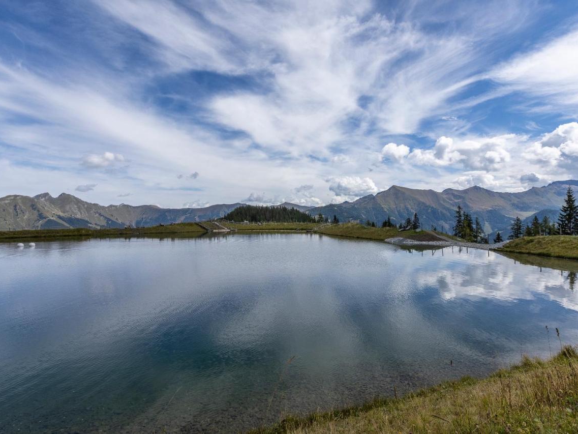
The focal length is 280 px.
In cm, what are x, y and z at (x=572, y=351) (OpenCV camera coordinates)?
(1960, 933, 1896)

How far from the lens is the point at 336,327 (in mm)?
25755

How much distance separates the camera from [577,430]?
7.06 meters

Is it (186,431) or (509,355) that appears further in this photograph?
(509,355)

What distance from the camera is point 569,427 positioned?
7183 mm

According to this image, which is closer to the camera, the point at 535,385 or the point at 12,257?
the point at 535,385

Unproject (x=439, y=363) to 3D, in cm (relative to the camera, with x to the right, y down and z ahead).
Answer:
(1061, 1031, 1934)

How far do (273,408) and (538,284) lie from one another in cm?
4793

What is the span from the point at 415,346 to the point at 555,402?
1296 centimetres

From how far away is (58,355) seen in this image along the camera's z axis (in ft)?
68.7

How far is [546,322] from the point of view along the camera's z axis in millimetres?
27009

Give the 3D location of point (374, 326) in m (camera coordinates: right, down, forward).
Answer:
(8.12, 10.40, 26.04)

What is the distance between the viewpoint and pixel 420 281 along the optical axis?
45.8 metres

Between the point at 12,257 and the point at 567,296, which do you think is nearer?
the point at 567,296

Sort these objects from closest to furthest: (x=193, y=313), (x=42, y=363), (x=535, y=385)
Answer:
1. (x=535, y=385)
2. (x=42, y=363)
3. (x=193, y=313)

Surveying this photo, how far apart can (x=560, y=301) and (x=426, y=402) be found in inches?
1298

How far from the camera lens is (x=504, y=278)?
47.3m

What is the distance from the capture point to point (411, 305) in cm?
3253

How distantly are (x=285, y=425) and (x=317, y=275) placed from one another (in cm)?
3733

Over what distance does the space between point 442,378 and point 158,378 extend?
18018 millimetres

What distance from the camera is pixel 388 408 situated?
45.1ft

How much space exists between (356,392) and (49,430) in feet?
52.2

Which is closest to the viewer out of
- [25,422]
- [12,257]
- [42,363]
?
[25,422]
